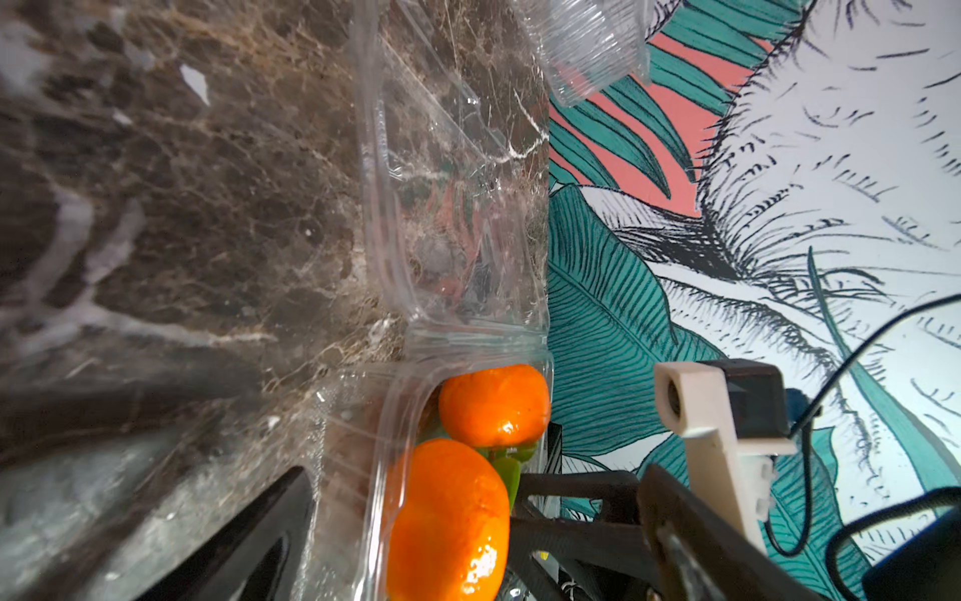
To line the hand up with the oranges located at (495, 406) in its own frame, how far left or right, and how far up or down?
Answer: 12 millimeters to the right and 45 millimeters down
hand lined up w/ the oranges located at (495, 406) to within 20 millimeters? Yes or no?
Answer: No
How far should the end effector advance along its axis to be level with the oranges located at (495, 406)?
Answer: 74 millimeters
